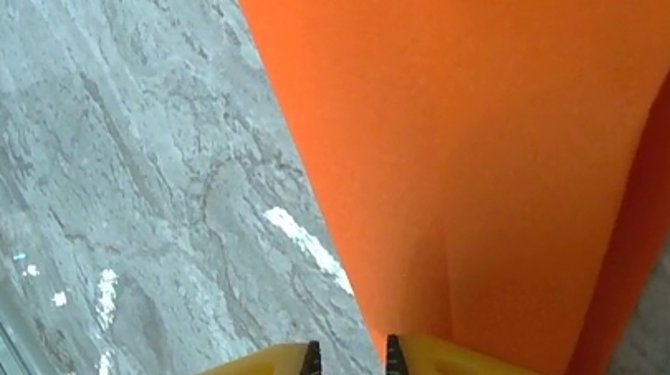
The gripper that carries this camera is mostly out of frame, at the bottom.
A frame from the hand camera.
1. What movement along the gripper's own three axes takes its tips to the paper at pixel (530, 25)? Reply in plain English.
Along the gripper's own axes, the paper at pixel (530, 25) is offset from the fingertips by 2.0 cm right, 5.0 cm up and 0.4 cm forward.
